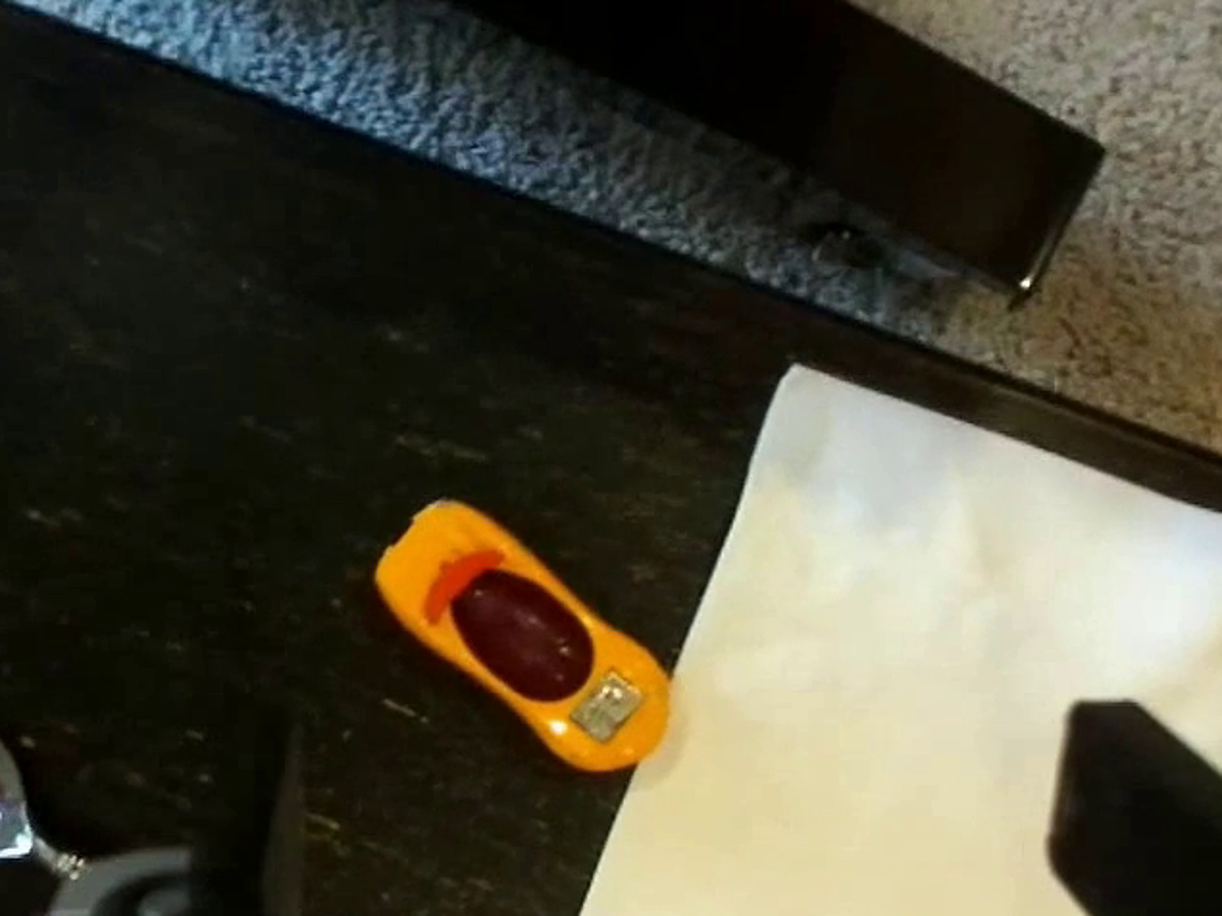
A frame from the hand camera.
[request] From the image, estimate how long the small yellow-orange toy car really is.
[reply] 7.2 centimeters
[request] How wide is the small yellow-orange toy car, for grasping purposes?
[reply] 2.8 centimeters
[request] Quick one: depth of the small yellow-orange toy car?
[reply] 30.6 centimeters
